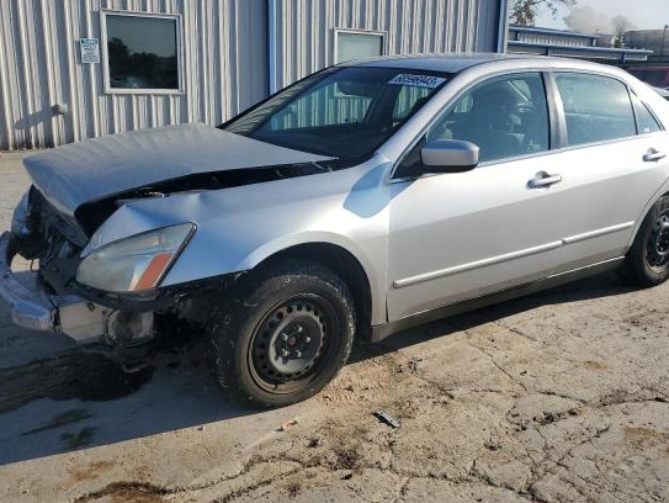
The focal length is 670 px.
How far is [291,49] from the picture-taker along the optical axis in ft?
39.5

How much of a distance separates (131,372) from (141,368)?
0.75 feet

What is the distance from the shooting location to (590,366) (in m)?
3.93

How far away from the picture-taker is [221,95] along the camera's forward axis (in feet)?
38.3

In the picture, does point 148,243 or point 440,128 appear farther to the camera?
point 440,128

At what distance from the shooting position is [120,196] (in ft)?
10.2

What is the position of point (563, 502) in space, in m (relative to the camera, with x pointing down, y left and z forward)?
(1.02, -0.94, 2.72)

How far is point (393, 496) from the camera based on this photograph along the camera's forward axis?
275 centimetres

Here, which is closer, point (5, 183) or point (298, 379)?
point (298, 379)

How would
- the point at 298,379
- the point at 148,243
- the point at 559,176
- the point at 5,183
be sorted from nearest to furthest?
the point at 148,243
the point at 298,379
the point at 559,176
the point at 5,183

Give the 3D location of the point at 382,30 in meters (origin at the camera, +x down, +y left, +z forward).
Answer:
(-4.34, -0.94, 13.03)

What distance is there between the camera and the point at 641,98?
489 cm

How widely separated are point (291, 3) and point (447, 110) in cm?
892

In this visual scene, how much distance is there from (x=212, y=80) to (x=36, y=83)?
2.79 m

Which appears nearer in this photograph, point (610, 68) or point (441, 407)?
point (441, 407)

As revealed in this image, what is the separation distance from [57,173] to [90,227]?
513mm

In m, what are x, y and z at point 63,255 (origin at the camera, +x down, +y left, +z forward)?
(0.02, 1.32, 3.30)

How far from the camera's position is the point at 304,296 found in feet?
10.6

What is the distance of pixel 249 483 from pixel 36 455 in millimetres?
978

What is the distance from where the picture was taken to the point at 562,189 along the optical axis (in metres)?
4.16

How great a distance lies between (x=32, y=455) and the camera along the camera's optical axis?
3.00 m

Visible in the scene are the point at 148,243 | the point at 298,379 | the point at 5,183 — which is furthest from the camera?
the point at 5,183

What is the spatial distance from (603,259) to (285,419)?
105 inches
